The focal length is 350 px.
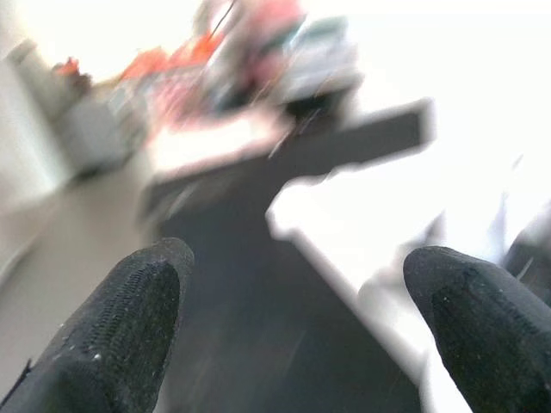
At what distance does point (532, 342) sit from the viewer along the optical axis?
60 millimetres

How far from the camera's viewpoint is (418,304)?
9.6 cm

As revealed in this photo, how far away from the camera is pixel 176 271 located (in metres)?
0.08

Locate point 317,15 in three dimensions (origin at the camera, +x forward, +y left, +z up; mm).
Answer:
(976, -102, 529)

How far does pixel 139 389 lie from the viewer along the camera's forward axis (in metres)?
0.06

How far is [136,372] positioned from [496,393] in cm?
6.9

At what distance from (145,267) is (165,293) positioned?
0.038 feet

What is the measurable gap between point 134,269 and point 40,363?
2.2 cm

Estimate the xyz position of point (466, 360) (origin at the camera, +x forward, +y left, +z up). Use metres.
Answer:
(0.075, -0.040, -0.034)

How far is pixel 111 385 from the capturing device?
0.190ft

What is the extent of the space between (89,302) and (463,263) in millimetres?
78

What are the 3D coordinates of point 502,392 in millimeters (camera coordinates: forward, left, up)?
(65, -41, -36)

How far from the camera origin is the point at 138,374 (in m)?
0.07

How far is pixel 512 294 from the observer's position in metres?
0.07

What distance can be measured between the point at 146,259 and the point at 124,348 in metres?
0.02

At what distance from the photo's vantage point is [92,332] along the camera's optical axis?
0.06 m

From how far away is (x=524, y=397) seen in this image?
61mm
